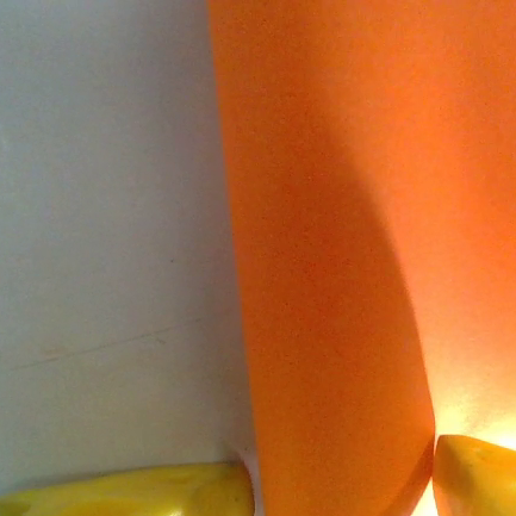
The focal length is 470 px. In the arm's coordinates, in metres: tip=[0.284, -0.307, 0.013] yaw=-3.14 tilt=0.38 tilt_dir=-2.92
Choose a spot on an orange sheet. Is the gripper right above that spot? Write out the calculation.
Orange sheet: pixel (440, 160)
Spot straight below the gripper: (317, 459)
Error right in the picture ≈ 0.019 m
Error up in the picture ≈ 0.058 m
Picture right, in the arm's axes = (cos(yaw), sin(yaw)) = (cos(-3.14), sin(-3.14)) = (-1.000, -0.002)
Picture up, in the arm's axes = (-sin(yaw), cos(yaw)) = (0.002, -1.000)
Move = error right × picture right + error up × picture up = 0.019 × (-1.000, -0.002) + 0.058 × (0.002, -1.000) = (-0.019, -0.058) m
Goal = tip + move = (0.284, -0.307) + (-0.019, -0.058) = (0.265, -0.365) m
Length of the move = √((-0.019)² + (-0.058)²) = 0.061 m
Lined up (within 0.02 m)? 0.061 ≥ 0.02, so no
